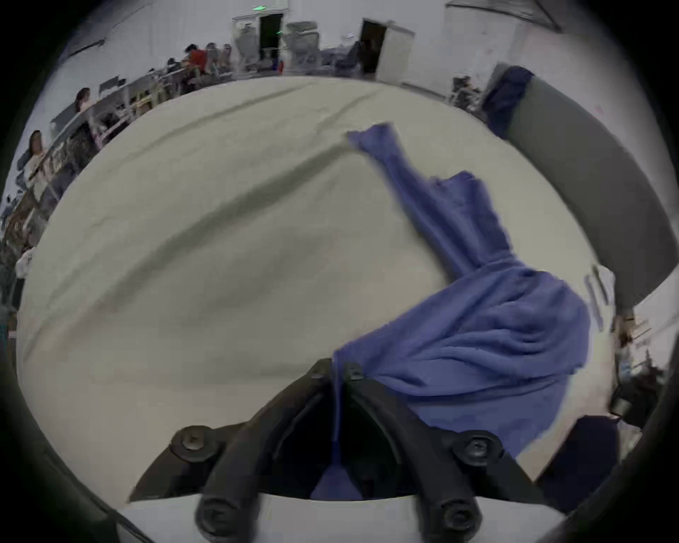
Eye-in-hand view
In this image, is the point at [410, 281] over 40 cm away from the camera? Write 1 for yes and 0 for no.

0

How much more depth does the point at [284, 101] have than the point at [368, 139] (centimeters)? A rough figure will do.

12

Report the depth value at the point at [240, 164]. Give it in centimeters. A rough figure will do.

22

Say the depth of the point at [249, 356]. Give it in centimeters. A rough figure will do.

12

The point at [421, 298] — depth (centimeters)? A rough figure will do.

17

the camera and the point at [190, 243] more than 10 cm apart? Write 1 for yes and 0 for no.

1

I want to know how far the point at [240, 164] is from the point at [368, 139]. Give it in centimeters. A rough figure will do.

20

